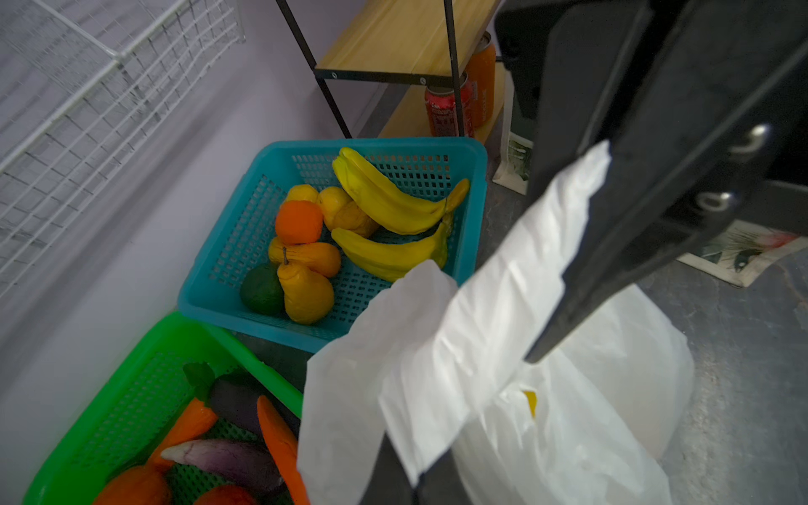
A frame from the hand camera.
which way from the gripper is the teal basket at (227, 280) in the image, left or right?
Left.

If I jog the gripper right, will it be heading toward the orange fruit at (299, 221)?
No.

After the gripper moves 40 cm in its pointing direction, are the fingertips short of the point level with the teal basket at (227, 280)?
No.

